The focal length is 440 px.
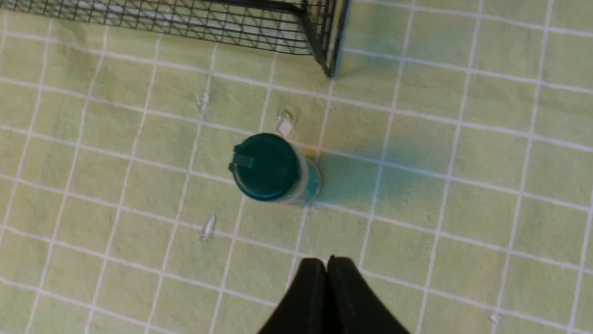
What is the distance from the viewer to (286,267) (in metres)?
0.326

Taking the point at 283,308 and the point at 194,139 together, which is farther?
the point at 194,139

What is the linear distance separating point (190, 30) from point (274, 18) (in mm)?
69

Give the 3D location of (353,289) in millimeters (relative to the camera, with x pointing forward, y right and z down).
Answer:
(94, 12, 26)

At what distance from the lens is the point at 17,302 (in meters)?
0.358

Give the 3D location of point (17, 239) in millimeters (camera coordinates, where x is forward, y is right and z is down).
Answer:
(364, -225, 58)

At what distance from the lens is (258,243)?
332 mm

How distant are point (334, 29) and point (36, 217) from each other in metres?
0.281

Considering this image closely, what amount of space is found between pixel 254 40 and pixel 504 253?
0.243 meters

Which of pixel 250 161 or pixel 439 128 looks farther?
pixel 439 128

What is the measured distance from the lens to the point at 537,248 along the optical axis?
0.300m

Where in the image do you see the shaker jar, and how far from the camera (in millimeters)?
[271,168], 233 millimeters

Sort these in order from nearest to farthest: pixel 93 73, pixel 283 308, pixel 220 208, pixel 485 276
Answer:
pixel 283 308, pixel 485 276, pixel 220 208, pixel 93 73

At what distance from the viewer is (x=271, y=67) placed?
347 millimetres

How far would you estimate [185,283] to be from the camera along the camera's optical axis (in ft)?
1.106

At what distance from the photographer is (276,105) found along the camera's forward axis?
1.123ft

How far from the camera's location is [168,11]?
0.366 m

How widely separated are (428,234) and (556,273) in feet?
0.287
